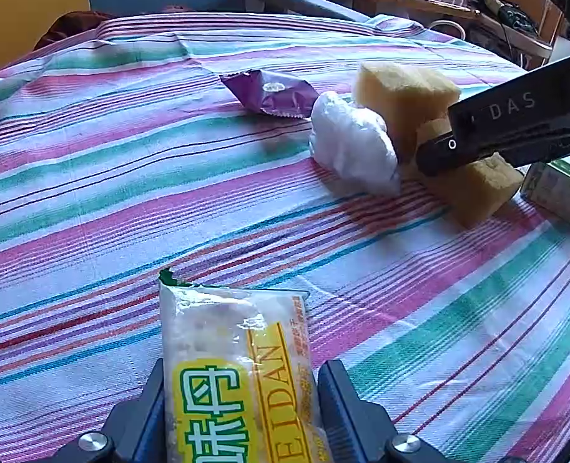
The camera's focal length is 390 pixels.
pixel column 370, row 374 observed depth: 126 millimetres
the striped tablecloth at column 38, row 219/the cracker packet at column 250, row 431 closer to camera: the cracker packet
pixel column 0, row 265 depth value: 138 millimetres
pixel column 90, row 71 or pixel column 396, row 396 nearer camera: pixel column 396, row 396
